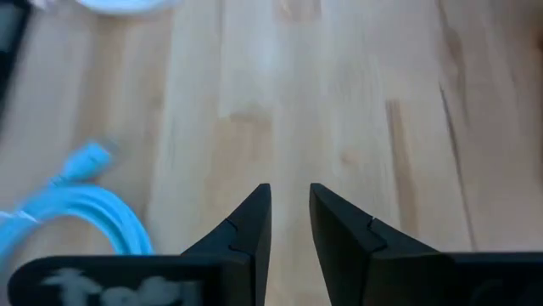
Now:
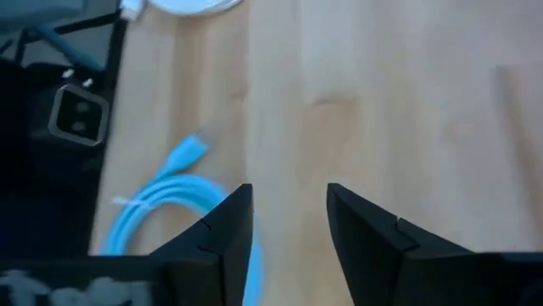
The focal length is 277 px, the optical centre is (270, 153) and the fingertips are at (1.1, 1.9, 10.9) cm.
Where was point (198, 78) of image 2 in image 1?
[112, 81]
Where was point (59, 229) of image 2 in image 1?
out of view
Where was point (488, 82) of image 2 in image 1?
[382, 112]
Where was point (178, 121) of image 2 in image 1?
[83, 126]
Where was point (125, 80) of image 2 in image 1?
[26, 74]
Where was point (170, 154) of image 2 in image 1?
[68, 162]
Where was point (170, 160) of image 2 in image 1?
[67, 168]
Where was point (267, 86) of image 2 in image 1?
[184, 97]
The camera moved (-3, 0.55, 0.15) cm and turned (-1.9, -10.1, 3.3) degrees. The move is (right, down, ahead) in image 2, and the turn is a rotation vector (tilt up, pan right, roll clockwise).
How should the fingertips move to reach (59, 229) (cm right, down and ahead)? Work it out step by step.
In image 1: out of view, so can't triangulate
Estimated depth ≈ 24.6 cm
Right of the camera ≈ -19.0 cm
Down from the camera ≈ 6.9 cm
Offset = (right, down, depth) - fingertips = (-19.0, 6.9, 24.6) - (1.1, 1.9, 10.9) = (-20.1, 5.0, 13.7) cm
Is that point where the fingertips would close? no
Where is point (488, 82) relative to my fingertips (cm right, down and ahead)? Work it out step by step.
In image 1: (382, 112)
Lens distortion: small
Without the rotation = (382, 112) rotated by (1.9, 10.1, -3.3) degrees = (442, 90)
Disparity in x = 442 - 488 = -46 px
Pixels from centre = 442 - 270 = 172 px
Depth = (focal length · move right - pixels from centre · move ahead) / disparity = (277 · (-3) - 172 · 0.15) / (-46) = (-831 - 25.8) / (-46) = -856.8 / (-46) = 18.6 cm
Right of the camera ≈ 14.9 cm
Down from the camera ≈ -4.9 cm
Offset = (right, down, depth) - fingertips = (14.9, -4.9, 18.6) - (1.1, 1.9, 10.9) = (13.8, -6.8, 7.7) cm
Is that point where the fingertips would close? no
